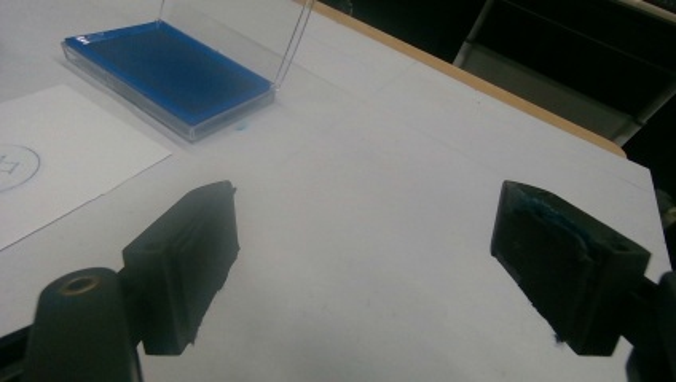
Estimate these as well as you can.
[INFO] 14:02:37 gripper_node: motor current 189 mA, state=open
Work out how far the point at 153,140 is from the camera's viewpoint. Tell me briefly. Roughly 227 mm from the viewpoint.
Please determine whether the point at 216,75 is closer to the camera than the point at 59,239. No
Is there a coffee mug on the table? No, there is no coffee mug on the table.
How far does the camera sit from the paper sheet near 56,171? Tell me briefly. It's 192 mm away.
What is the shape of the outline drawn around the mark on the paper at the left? The outline is round, like a circle.
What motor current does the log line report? 189 mA
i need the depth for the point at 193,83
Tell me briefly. It's 258 mm away.
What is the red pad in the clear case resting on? The pad is blue, and its case rests on the white tabletop.
